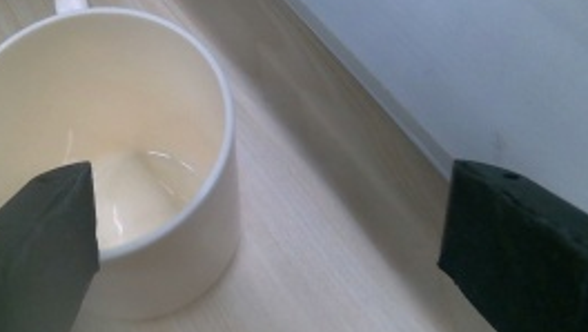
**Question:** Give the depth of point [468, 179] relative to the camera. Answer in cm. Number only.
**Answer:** 9

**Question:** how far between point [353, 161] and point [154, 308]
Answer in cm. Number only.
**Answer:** 11

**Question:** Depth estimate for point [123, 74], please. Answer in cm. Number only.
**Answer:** 18

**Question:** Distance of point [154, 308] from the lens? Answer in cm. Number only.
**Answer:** 18

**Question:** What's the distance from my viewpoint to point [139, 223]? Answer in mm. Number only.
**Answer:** 210

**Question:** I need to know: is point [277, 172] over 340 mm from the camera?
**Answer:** no

